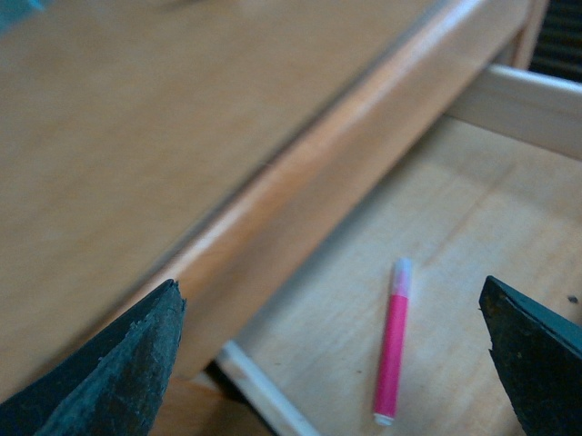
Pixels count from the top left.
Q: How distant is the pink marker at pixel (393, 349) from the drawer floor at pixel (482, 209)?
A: 159 mm
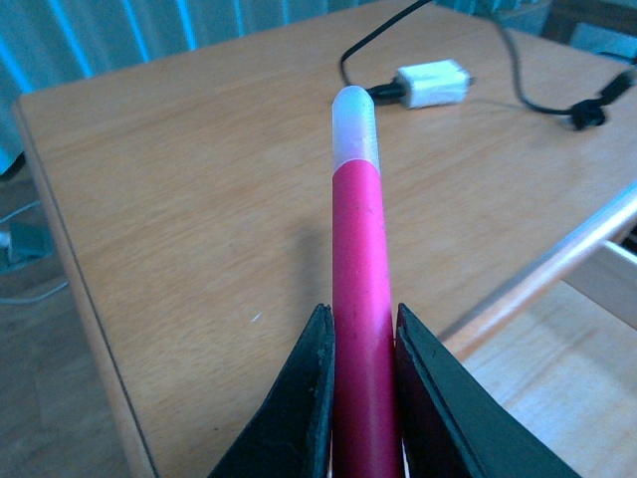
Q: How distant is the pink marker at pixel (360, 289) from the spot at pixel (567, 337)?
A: 389 mm
